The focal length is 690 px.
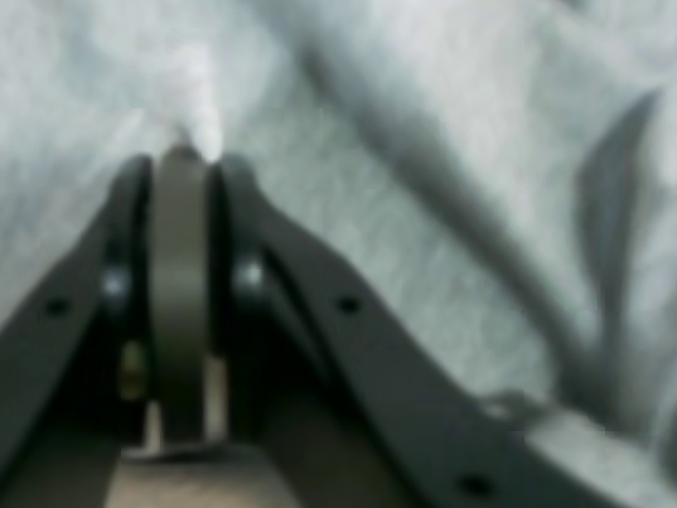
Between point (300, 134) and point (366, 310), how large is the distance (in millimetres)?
114

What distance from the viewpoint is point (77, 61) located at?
0.20 metres

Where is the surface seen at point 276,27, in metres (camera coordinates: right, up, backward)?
(-0.018, 0.064, -0.195)

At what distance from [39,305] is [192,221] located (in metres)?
0.02

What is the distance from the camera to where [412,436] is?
0.221 ft

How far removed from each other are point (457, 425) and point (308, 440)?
0.02m

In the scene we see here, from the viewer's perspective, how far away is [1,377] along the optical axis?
2.66 inches

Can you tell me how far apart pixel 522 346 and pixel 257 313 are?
112mm

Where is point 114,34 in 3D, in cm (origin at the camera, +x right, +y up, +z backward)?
(-6.7, 6.6, -19.7)

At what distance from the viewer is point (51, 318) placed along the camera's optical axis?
7.8 centimetres

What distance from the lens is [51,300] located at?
3.20 inches

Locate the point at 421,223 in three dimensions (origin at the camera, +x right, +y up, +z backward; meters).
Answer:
(0.021, 0.008, -0.191)

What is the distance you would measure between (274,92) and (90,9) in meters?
0.06

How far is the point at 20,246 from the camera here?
0.647 ft

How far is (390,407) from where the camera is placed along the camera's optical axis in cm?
7.1

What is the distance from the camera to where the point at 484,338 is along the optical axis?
188 mm

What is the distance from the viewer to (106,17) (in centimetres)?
19.8
